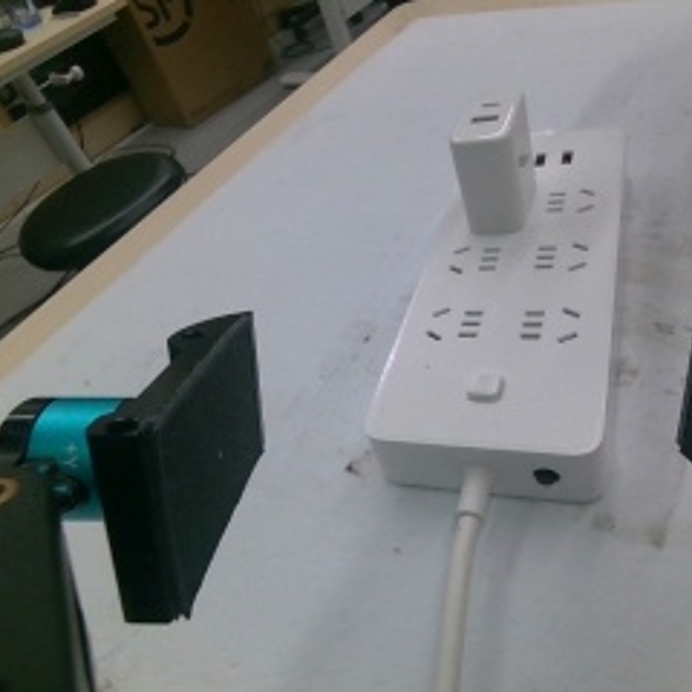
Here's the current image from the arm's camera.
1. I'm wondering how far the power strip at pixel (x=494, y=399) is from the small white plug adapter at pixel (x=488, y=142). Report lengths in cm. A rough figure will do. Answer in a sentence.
The real-world distance between the small white plug adapter at pixel (x=488, y=142) and the power strip at pixel (x=494, y=399) is approximately 11 centimeters.
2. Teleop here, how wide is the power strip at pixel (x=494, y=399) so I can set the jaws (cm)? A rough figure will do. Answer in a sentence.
The breadth of the power strip at pixel (x=494, y=399) is about 8 centimeters.
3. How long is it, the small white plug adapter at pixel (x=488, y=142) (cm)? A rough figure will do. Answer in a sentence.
At full length, the small white plug adapter at pixel (x=488, y=142) measures close to 6 centimeters.
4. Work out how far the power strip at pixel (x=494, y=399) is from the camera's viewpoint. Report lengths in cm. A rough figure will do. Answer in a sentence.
The distance between the lens and the power strip at pixel (x=494, y=399) is 23 centimeters.
